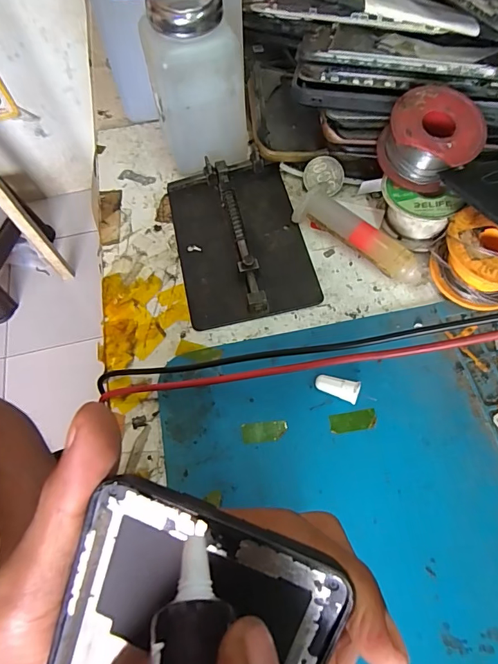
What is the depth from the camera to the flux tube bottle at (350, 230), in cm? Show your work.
Edges: (299, 201), (423, 273)
Physical span across the line of sight ≈ 8.8 cm
Span in pixels = √((423 - 299)² + (273 - 201)²) = 143 px
Focal length ≈ 420 px
Depth = focal length × physical span / span in pixels = 420 × 8.8 / 143 = 25.8 cm
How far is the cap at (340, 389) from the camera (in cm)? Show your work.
Edges: (315, 380), (359, 394)
Physical span across the line of sight ≈ 2.4 cm
Span in pixels = √((359 - 315)² + (394 - 380)²) = 46 px
Depth = focal length × physical span / span in pixels = 420 × 2.4 / 46 = 21.9 cm
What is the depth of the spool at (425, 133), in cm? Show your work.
Edges: (377, 139), (487, 139)
Physical span across the line of sight ≈ 6.3 cm
Span in pixels = 487 - 377 = 110 px
Depth = focal length × physical span / span in pixels = 420 × 6.3 / 110 = 24.1 cm
